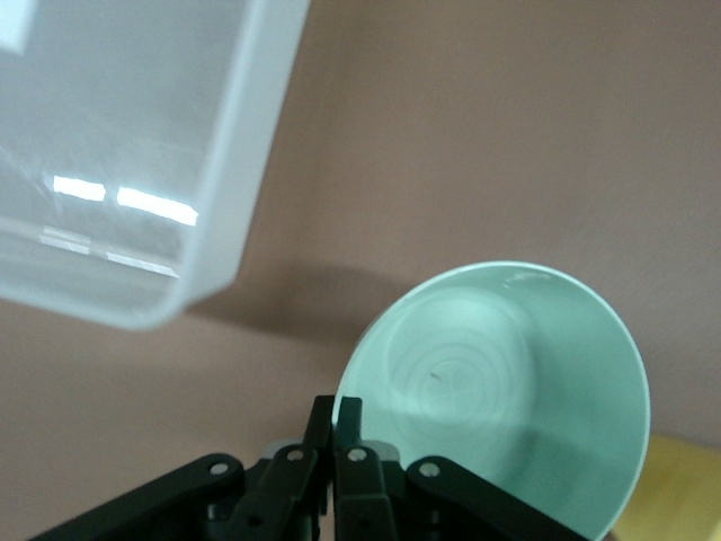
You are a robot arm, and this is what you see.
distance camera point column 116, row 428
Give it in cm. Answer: About 21.8 centimetres
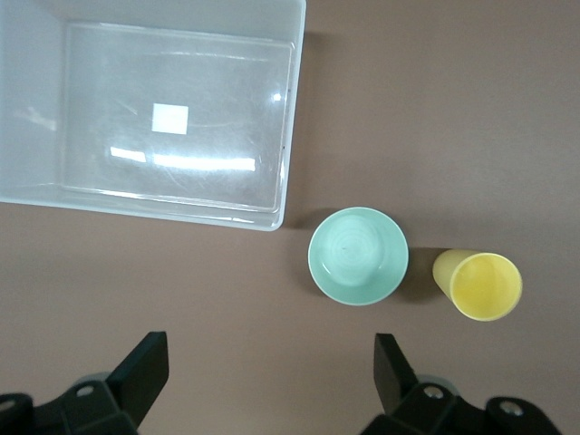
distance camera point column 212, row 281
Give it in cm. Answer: About 46.9 centimetres
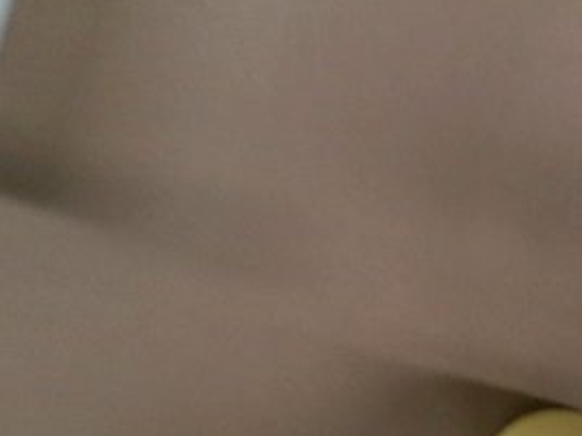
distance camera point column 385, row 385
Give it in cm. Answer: About 30.4 centimetres
